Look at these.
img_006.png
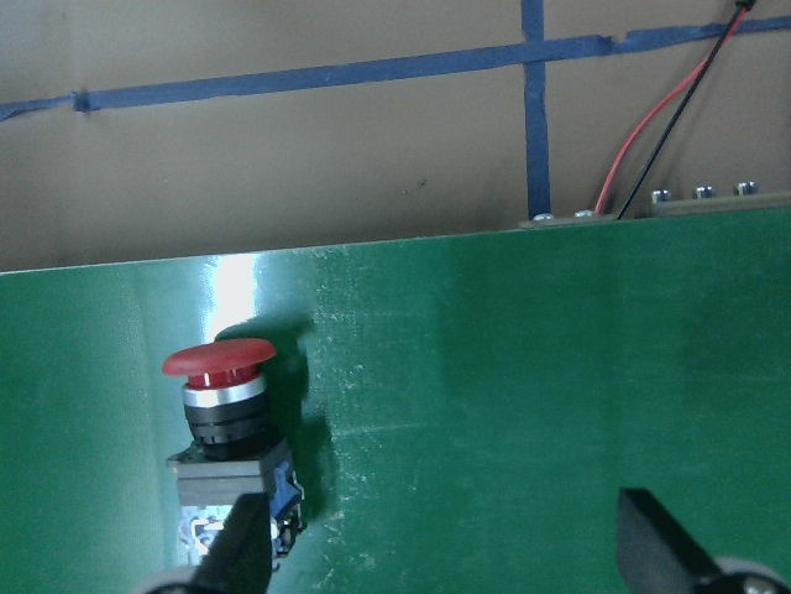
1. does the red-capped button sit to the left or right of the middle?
left
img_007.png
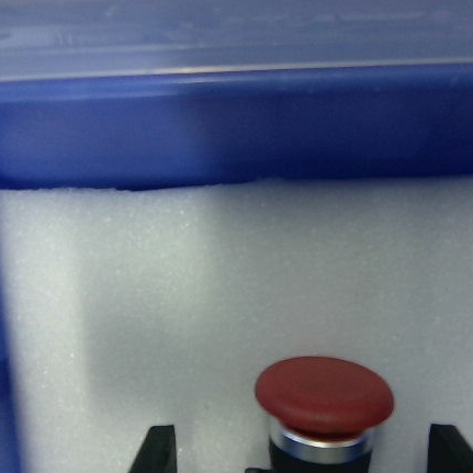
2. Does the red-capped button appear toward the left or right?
right
